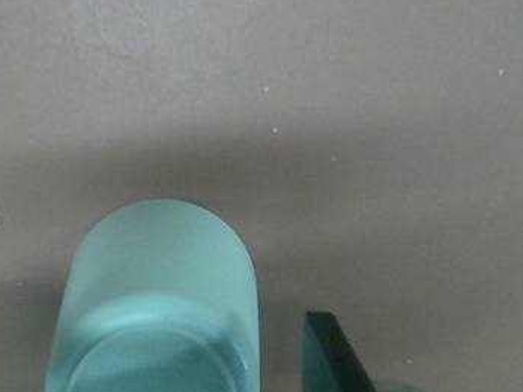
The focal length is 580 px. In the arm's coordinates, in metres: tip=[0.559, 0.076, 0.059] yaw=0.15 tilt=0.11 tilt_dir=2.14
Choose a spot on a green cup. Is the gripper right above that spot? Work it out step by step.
Green cup: pixel (155, 346)
Going straight down, the gripper lands at: (138, 326)
Offset right in the image ≈ 0.007 m
Offset up in the image ≈ 0.003 m
Image right, in the arm's axes = (cos(yaw), sin(yaw)) = (cos(0.15), sin(0.15)) = (0.989, 0.149)
Image up, in the arm's axes = (-sin(yaw), cos(yaw)) = (-0.149, 0.989)
Move = offset right * image right + offset up * image up = 0.007 * (0.989, 0.149) + 0.003 * (-0.149, 0.989) = (0.006, 0.004) m
Target = tip + move = (0.559, 0.076) + (0.006, 0.004) = (0.565, 0.080) m
Distance to move = sqrt(0.006^2 + 0.004^2) = 0.007 m
Lined up (within 0.02 m)? 0.007 < 0.02, so yes
